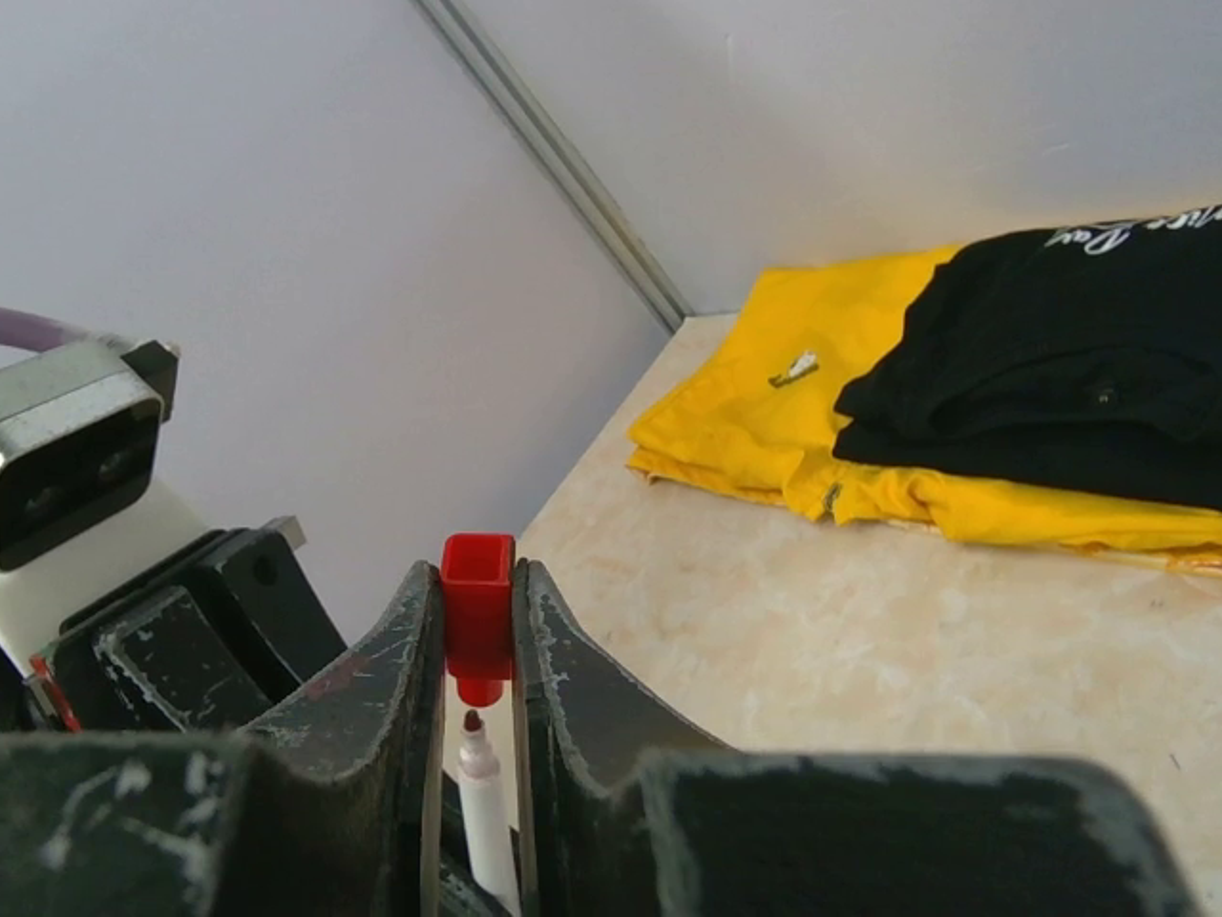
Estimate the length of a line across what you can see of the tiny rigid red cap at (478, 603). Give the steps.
Actual span: about 2.9 cm
Opposite edges: (478, 533), (478, 705)
Span in the image = 705 - 533 = 172 px
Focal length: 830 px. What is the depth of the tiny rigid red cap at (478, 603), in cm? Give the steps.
Depth = focal length * actual span / span in the image = 830 * 2.9 / 172 = 14.0 cm
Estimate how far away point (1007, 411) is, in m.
0.496
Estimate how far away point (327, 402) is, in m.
0.802
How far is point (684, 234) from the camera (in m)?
0.874
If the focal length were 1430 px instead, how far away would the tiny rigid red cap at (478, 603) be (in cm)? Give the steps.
Depth = focal length * actual span / span in the image = 1430 * 2.9 / 172 = 24.1 cm
